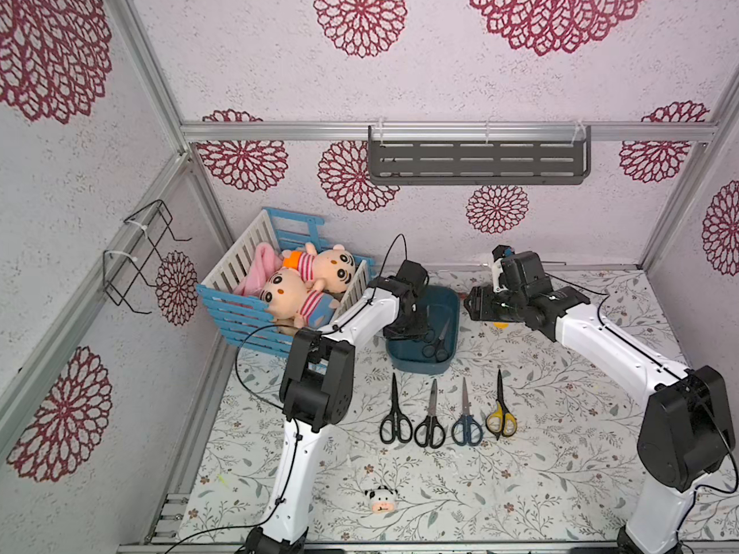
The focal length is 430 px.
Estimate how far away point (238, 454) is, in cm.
89.9
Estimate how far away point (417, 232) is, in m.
1.203
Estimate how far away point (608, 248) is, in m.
1.255
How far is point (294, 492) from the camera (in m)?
0.641
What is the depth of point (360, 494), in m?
0.847
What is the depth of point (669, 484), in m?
0.512
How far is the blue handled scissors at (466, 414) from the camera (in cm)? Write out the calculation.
Actual size ≈ 13.6 cm
Endpoints: (466, 384), (466, 444)
Size in the image = 444 - 384 = 60 px
Distance = focal length · actual size / size in the image = 430 · 13.6 / 60 = 97.5 cm
